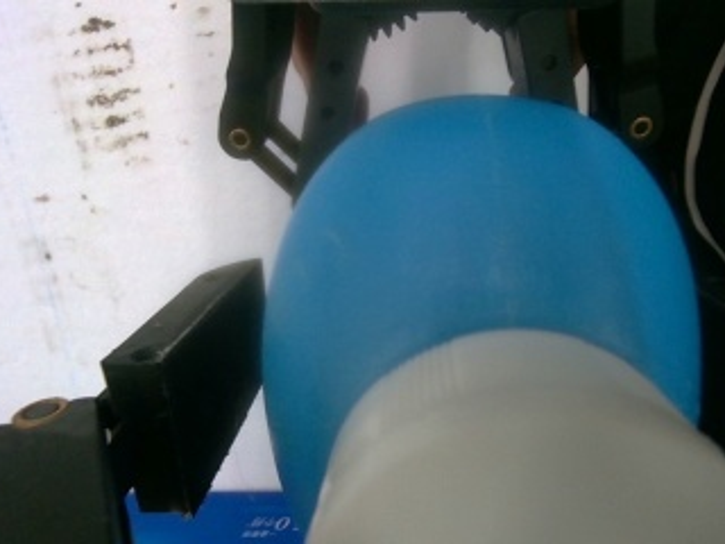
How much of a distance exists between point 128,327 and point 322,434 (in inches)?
10.19

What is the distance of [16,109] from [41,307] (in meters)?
0.108

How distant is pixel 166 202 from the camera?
0.273 m

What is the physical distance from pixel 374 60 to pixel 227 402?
7.90 inches

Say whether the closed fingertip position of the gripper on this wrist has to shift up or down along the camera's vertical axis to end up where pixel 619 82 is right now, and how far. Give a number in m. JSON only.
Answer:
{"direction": "up", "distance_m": 0.050}

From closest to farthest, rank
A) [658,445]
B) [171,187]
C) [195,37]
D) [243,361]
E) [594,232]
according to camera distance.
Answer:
[658,445] < [594,232] < [243,361] < [195,37] < [171,187]

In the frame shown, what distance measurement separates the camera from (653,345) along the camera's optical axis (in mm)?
66

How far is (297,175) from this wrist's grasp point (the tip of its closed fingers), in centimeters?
4.9

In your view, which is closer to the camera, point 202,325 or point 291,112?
point 202,325

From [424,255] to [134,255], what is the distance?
254 millimetres

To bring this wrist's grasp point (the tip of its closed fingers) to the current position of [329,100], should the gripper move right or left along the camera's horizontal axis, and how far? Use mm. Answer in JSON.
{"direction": "left", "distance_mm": 27}

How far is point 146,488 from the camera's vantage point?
0.077 m

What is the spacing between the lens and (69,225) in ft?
0.930

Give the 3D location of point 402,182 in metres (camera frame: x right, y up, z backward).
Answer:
(0.006, 0.013, -0.072)

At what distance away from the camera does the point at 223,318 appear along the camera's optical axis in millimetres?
89

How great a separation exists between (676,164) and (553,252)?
0.351 meters

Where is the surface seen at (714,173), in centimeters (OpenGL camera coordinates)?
(24.5, 6.9, -31.9)

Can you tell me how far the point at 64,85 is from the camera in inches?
10.42

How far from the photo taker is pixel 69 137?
0.271 m

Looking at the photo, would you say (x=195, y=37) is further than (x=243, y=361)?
Yes

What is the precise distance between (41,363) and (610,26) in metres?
0.335

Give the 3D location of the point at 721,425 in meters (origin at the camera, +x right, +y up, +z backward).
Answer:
(0.058, -0.025, -0.074)

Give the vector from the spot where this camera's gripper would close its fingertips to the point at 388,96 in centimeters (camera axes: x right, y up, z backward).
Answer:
(-0.7, 9.5, -13.3)

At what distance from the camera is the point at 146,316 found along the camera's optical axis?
0.291 meters

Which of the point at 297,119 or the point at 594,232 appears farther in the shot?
the point at 297,119

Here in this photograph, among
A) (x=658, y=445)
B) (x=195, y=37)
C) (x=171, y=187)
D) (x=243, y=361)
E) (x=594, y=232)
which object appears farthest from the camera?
(x=171, y=187)

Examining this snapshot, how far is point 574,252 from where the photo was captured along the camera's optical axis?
0.066m
